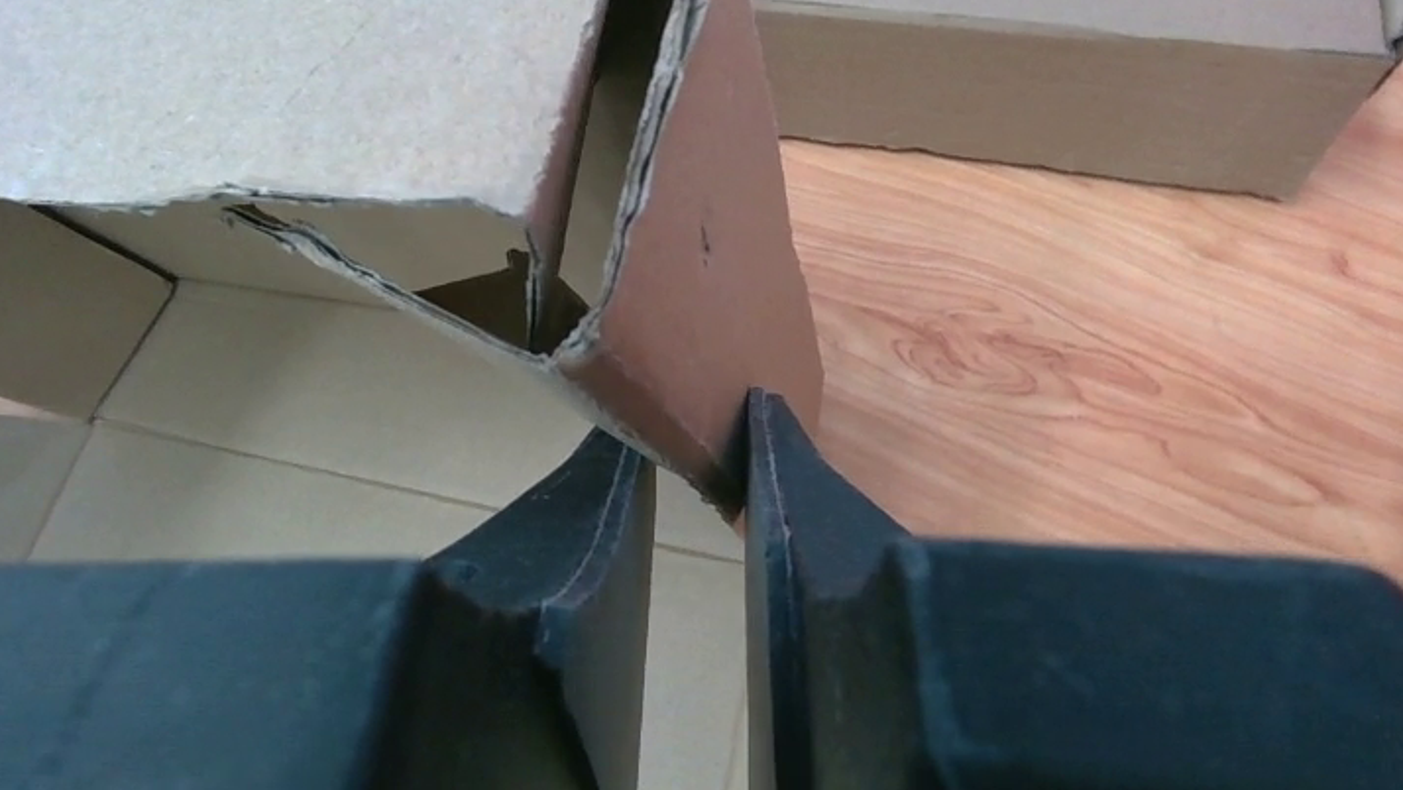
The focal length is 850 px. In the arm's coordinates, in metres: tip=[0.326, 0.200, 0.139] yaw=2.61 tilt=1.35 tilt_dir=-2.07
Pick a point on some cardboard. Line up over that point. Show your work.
Cardboard: at (319, 81)
Spot straight below the gripper: (661, 419)
Offset right in the picture ≈ -0.023 m
Offset up in the picture ≈ 0.010 m
Picture right, in the arm's axes = (cos(yaw), sin(yaw)) = (cos(2.61), sin(2.61)) = (-0.862, 0.507)
Picture up, in the arm's axes = (-sin(yaw), cos(yaw)) = (-0.507, -0.862)
Move = offset right · picture right + offset up · picture up = -0.023 · (-0.862, 0.507) + 0.010 · (-0.507, -0.862) = (0.015, -0.020) m
Goal = tip + move = (0.326, 0.200) + (0.015, -0.020) = (0.341, 0.180) m
Distance to move = √(0.015² + (-0.020)²) = 0.025 m
Lined up already (within 0.02 m)? 0.025 ≥ 0.02, so no
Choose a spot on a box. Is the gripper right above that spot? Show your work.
Box: at (1093, 12)
Spot straight below the gripper: (661, 419)
Offset right in the picture ≈ 0.118 m
Offset up in the picture ≈ 0.141 m
Picture right, in the arm's axes = (cos(yaw), sin(yaw)) = (cos(2.61), sin(2.61)) = (-0.862, 0.507)
Picture up, in the arm's axes = (-sin(yaw), cos(yaw)) = (-0.507, -0.862)
Move = offset right · picture right + offset up · picture up = 0.118 · (-0.862, 0.507) + 0.141 · (-0.507, -0.862) = (-0.173, -0.062) m
Goal = tip + move = (0.326, 0.200) + (-0.173, -0.062) = (0.153, 0.138) m
Distance to move = √((-0.173)² + (-0.062)²) = 0.184 m
Lined up (within 0.02 m)? 0.184 ≥ 0.02, so no
